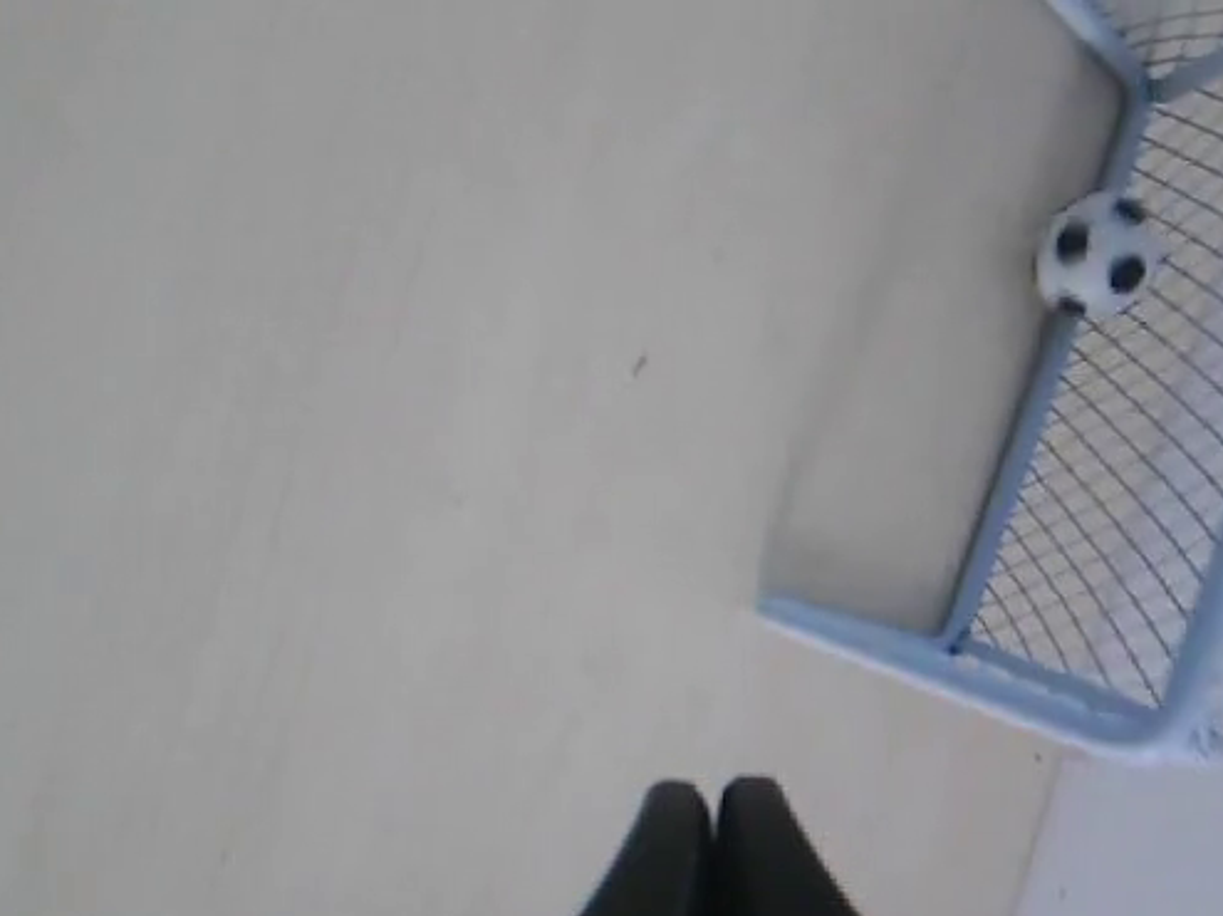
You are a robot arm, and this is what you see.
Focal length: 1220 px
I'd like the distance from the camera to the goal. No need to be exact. The depth is 0.29 m.
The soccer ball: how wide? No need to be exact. My estimate is 0.03 m.
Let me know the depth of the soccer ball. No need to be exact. That's 0.38 m.
